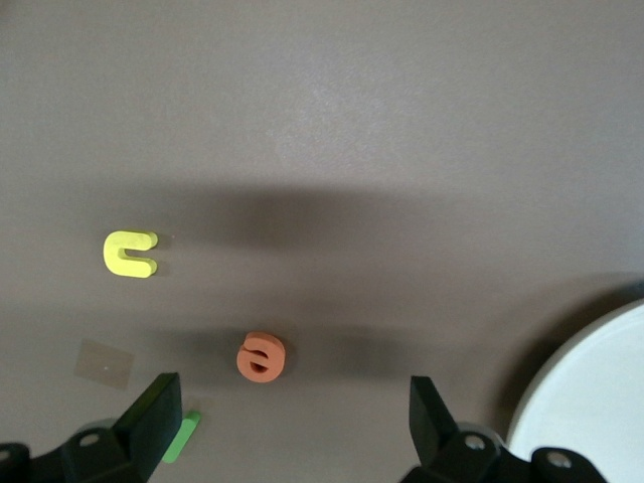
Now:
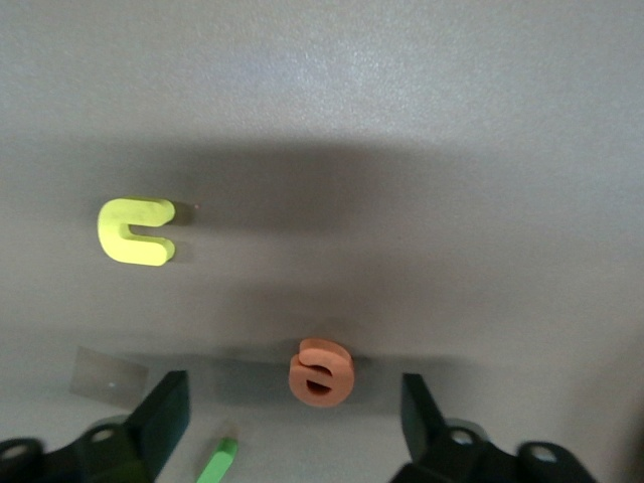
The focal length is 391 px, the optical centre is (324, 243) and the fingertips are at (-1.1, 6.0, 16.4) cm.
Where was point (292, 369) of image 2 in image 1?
[239, 354]
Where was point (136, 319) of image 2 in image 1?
[127, 317]
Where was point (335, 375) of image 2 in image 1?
[270, 358]
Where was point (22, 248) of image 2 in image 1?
[46, 265]
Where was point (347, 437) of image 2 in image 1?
[282, 406]
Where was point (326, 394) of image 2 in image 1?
[264, 372]
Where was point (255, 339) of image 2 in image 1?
[213, 331]
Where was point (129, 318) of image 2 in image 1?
[121, 317]
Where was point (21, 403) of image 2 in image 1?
[36, 382]
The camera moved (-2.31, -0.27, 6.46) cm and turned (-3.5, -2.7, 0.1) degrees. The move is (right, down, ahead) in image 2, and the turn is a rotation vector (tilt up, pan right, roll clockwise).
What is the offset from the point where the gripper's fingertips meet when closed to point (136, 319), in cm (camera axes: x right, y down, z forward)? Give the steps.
Same point in image 1: (127, 317)
Lens distortion: small
Corrected for the turn = (127, 317) rotated by (3.5, 2.7, -0.1) degrees = (151, 291)
Disparity in y = 291 − 319 = -28 px
Pixels from centre = 291 − 243 = 48 px
Depth = (focal length × move down − pixels from centre × move ahead) ÷ disparity = (391 × (-0.27) − 48 × 6.46) ÷ (-28) = (-105.57 − 310.08) ÷ (-28) = -415.65 ÷ (-28) = 14.8 cm
Right of the camera = (x − centre x) × depth ÷ focal length = (136 − 324) × 14.8 ÷ 391 = -7.1 cm
Down from the camera = (y − centre y) × depth ÷ focal length = (319 − 243) × 14.8 ÷ 391 = 2.9 cm
From the fingertips = (right, down, depth) − fingertips = (-7.1, 2.9, 14.8) − (-1.1, 6.0, 16.4) = (-6.0, -3.1, -1.6) cm
Would the fingertips close on that exact spot? no
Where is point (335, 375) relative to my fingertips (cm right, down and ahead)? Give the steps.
Same point in image 1: (270, 358)
Lens distortion: small
Corrected for the turn = (270, 358) rotated by (3.5, 2.7, -0.1) degrees = (290, 332)
Disparity in x = 290 − 335 = -45 px
Pixels from centre = 290 − 324 = -34 px
Depth = (focal length × move right − pixels from centre × move ahead) ÷ disparity = (391 × (-2.31) − (-34) × 6.46) ÷ (-45) = (-903.21 − (-219.64)) ÷ (-45) = -683.57 ÷ (-45) = 15.2 cm
Right of the camera = (x − centre x) × depth ÷ focal length = (335 − 324) × 15.2 ÷ 391 = 0.4 cm
Down from the camera = (y − centre y) × depth ÷ focal length = (375 − 243) × 15.2 ÷ 391 = 5.1 cm
From the fingertips = (right, down, depth) − fingertips = (0.4, 5.1, 15.2) − (-1.1, 6.0, 16.4) = (1.5, -0.9, -1.2) cm
Would the fingertips close on that exact spot? yes
